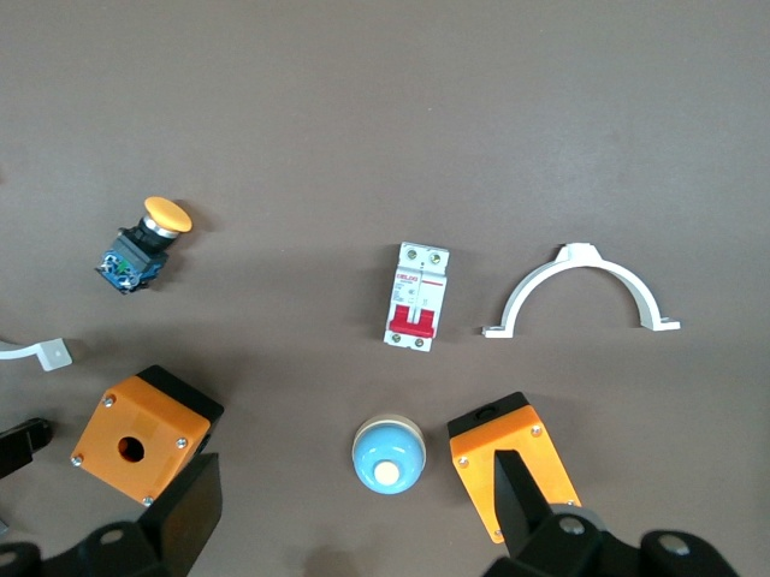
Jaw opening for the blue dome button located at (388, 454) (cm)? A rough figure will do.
6 cm
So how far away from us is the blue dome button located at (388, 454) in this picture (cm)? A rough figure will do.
37 cm
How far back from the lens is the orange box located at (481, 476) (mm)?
344 mm
